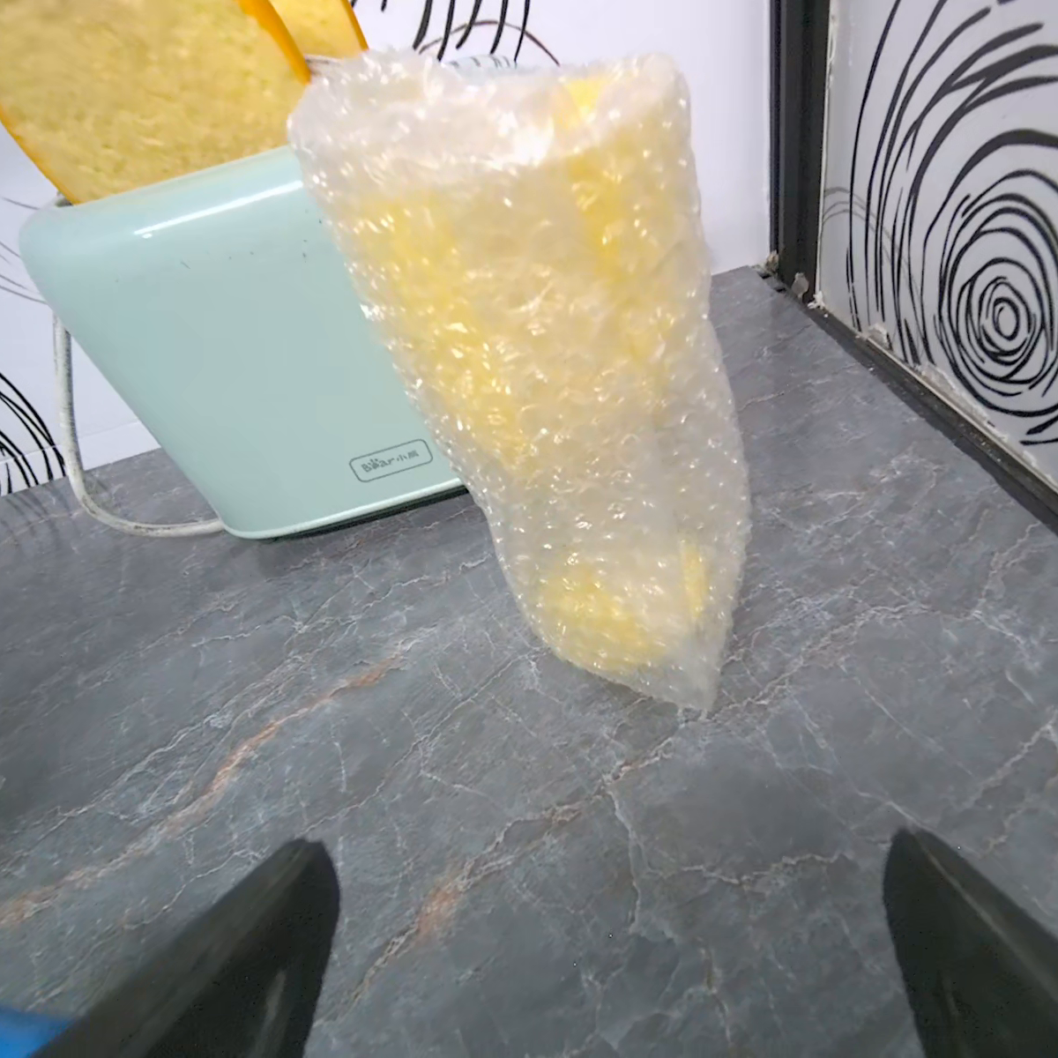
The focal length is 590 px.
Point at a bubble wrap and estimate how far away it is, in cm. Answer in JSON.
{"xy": [505, 192], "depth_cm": 12.5}
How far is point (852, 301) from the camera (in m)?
0.454
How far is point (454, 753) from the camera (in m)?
0.223
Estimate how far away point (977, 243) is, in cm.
32.1
